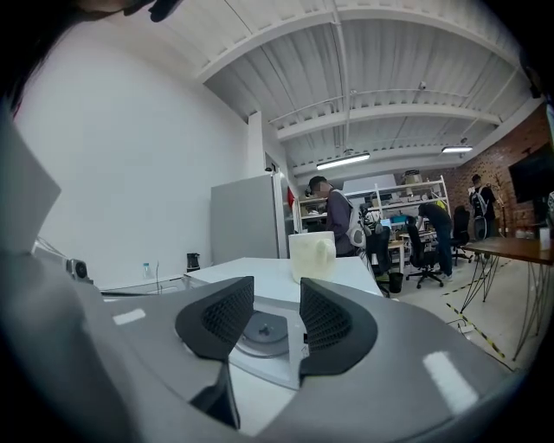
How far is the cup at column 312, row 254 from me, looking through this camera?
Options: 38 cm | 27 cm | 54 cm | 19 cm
19 cm
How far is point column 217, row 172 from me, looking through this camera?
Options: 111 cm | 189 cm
111 cm
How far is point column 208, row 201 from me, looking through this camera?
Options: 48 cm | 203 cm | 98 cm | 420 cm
98 cm
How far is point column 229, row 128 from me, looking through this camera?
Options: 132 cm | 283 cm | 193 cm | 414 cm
132 cm
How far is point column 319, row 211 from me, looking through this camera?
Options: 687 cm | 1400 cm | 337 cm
337 cm
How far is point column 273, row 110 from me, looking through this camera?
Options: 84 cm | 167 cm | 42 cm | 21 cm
167 cm
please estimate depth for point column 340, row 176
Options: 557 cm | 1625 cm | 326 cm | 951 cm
326 cm
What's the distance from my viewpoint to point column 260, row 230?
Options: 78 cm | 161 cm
78 cm
